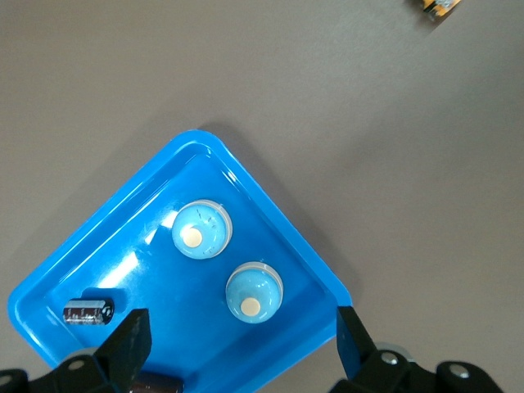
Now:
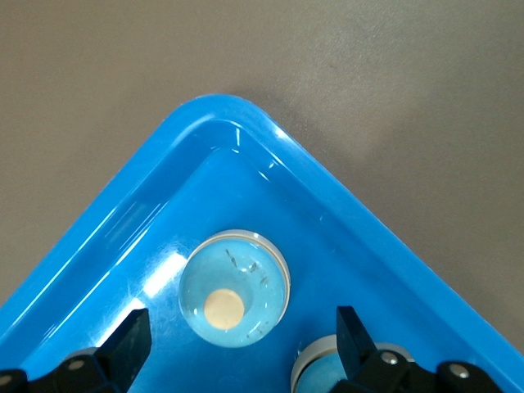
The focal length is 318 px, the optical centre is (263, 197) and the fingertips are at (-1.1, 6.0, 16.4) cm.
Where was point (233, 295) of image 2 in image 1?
[197, 231]
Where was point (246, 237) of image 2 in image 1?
[209, 204]
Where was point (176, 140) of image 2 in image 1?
[176, 151]
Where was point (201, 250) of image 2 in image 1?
[185, 209]
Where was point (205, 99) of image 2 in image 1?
[192, 131]
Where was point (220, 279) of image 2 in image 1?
[192, 223]
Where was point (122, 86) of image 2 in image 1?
[149, 112]
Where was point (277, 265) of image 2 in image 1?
[223, 219]
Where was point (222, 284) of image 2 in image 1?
[193, 226]
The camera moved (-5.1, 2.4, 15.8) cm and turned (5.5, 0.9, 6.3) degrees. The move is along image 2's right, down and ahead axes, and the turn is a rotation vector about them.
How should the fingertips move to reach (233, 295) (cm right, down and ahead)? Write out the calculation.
In image 1: (197, 231)
Lens distortion: small
Without the rotation = (197, 231) rotated by (-5.5, -0.9, -6.3) degrees = (197, 270)
Shift in x = 197 - 233 = -36 px
Pixels from centre = 197 - 263 = -66 px
Depth = (focal length * move right - pixels from centre * move ahead) / shift = (318 * (-5.1) - (-66) * 15.8) / (-36) = (-1621.8 - (-1042.8)) / (-36) = -579 / (-36) = 16.1 cm
Right of the camera = (x - centre x) * depth / focal length = (233 - 263) * 16.1 / 318 = -1.5 cm
Down from the camera = (y - centre y) * depth / focal length = (295 - 197) * 16.1 / 318 = 5.0 cm
Offset = (right, down, depth) - fingertips = (-1.5, 5.0, 16.1) - (-1.1, 6.0, 16.4) = (-0.4, -1.0, -0.3) cm
If I closed now, would that point be between the fingertips? maybe
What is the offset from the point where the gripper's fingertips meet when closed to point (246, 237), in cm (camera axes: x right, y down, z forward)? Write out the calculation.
In image 1: (209, 204)
Lens distortion: small
Without the rotation = (209, 204) rotated by (-5.5, -0.9, -6.3) degrees = (206, 241)
Shift in x = 206 - 246 = -40 px
Pixels from centre = 206 - 263 = -57 px
Depth = (focal length * move right - pixels from centre * move ahead) / shift = (318 * (-5.1) - (-57) * 15.8) / (-40) = (-1621.8 - (-900.6)) / (-40) = -721.2 / (-40) = 18.0 cm
Right of the camera = (x - centre x) * depth / focal length = (246 - 263) * 18.0 / 318 = -1.0 cm
Down from the camera = (y - centre y) * depth / focal length = (237 - 197) * 18.0 / 318 = 2.3 cm
Offset = (right, down, depth) - fingertips = (-1.0, 2.3, 18.0) - (-1.1, 6.0, 16.4) = (0.1, -3.7, 1.6) cm
If I closed now, would that point be between the fingertips? no
